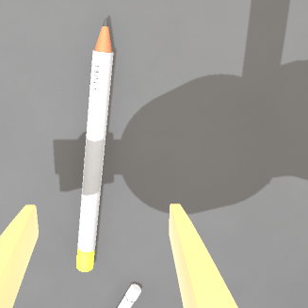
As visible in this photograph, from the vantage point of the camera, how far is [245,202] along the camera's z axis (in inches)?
8.38

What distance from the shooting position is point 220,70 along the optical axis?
0.609ft

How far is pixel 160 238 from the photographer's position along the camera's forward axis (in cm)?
21.9

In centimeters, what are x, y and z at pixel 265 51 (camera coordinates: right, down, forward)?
(5.5, -5.1, 18.3)

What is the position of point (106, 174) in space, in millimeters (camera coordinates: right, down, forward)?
(-27, 11, 202)

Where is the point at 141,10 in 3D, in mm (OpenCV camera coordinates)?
(-6, -70, 173)

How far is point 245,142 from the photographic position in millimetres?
200

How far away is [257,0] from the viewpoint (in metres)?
0.174

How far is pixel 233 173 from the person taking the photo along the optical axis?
0.676 ft

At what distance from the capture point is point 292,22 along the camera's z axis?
0.179 m

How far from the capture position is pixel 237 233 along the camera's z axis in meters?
0.220

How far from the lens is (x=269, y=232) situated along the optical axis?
0.220 m
